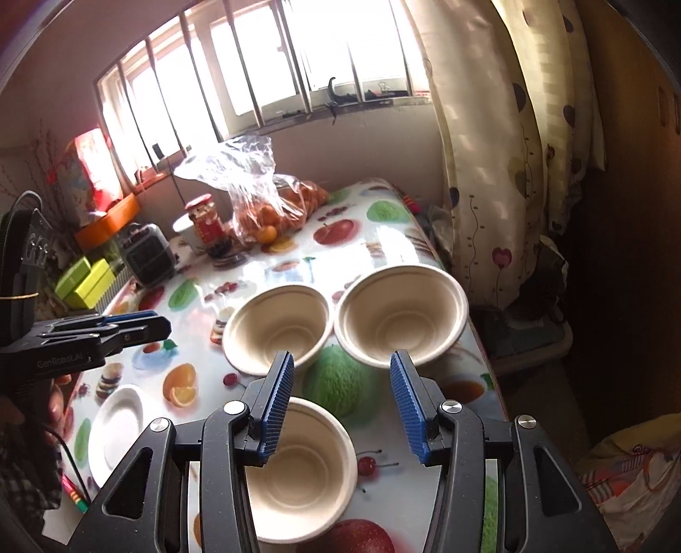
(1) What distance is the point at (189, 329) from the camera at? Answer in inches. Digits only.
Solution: 14.9
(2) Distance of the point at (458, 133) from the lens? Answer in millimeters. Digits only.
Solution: 381
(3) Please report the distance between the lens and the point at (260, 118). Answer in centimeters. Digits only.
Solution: 59.2
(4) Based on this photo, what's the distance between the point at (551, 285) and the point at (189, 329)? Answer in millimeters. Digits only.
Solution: 781
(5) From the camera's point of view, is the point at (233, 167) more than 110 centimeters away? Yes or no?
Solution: no
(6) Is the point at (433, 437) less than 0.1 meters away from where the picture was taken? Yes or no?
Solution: yes
